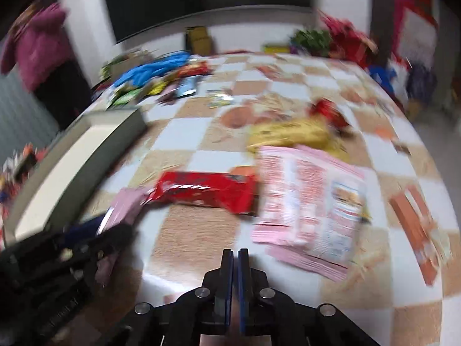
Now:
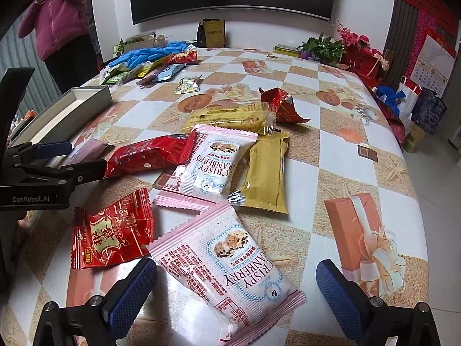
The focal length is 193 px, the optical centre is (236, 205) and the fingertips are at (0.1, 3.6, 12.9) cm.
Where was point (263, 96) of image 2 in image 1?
[313, 108]
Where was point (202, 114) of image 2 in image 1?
[263, 130]
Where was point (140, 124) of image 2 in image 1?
[187, 145]
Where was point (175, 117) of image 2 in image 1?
[226, 134]
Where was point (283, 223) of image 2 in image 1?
[368, 225]
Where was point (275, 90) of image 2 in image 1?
[321, 101]
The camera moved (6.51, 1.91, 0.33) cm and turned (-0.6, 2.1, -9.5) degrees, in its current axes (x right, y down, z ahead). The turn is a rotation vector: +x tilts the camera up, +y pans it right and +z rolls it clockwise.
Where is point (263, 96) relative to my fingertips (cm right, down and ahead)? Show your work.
In image 1: (313, 108)
Lens distortion: too large to triangulate
Estimated depth ~ 17.7 cm
Right of the camera ~ 2.7 cm
Down from the camera ~ -11.3 cm
From the fingertips = (right, down, depth) - fingertips = (2.7, -11.3, 17.7) - (0.1, 3.6, 12.9) = (2.6, -14.9, 4.8) cm
Is that point where the fingertips would close? no
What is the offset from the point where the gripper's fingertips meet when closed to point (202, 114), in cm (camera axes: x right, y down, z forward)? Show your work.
In image 1: (263, 130)
Lens distortion: too large to triangulate
Estimated depth ~ 17.5 cm
Right of the camera ~ -3.4 cm
Down from the camera ~ -9.0 cm
From the fingertips = (right, down, depth) - fingertips = (-3.4, -9.0, 17.5) - (0.1, 3.6, 12.9) = (-3.5, -12.6, 4.6) cm
Is that point where the fingertips would close? no
